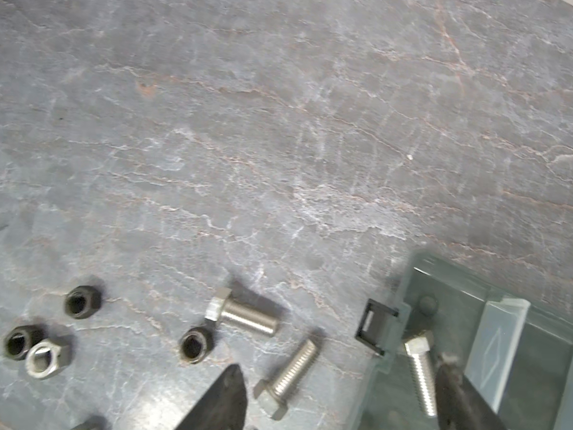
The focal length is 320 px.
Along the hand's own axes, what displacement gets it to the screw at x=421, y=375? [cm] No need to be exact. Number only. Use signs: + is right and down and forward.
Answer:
(6, 10, 8)
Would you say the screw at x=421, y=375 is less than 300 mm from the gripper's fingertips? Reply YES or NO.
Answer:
YES
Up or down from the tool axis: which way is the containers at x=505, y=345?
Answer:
down
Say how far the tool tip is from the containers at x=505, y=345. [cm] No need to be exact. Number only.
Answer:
13
